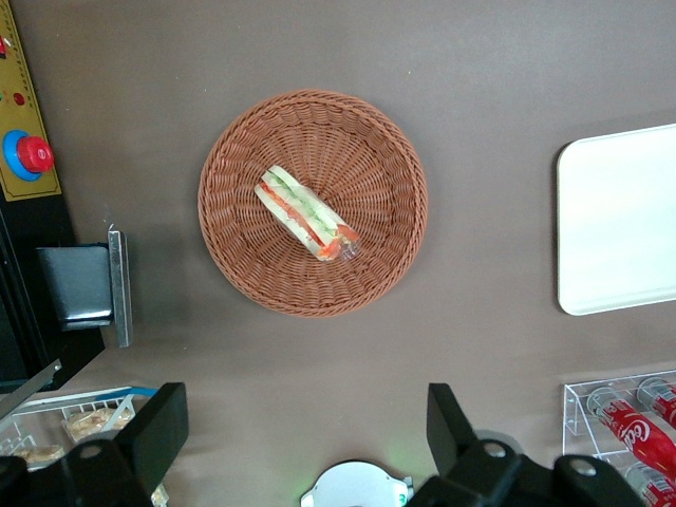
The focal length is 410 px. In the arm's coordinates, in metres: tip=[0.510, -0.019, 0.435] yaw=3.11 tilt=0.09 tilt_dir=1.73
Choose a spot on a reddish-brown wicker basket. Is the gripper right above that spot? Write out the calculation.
Reddish-brown wicker basket: pixel (330, 137)
Where the gripper would land: (323, 235)
Gap right in the image ≈ 0.010 m
Gap up in the image ≈ 0.109 m
Image right, in the arm's axes = (cos(yaw), sin(yaw)) = (cos(3.11), sin(3.11)) = (-1.000, 0.032)
Image up, in the arm's axes = (-sin(yaw), cos(yaw)) = (-0.032, -1.000)
Move = gap right × image right + gap up × image up = 0.010 × (-1.000, 0.032) + 0.109 × (-0.032, -1.000) = (-0.013, -0.109) m
New position = tip + move = (0.510, -0.019) + (-0.013, -0.109) = (0.497, -0.128) m
Distance to move = √((-0.013)² + (-0.109)²) = 0.110 m
Lined up (within 0.02 m)? 0.110 ≥ 0.02, so no
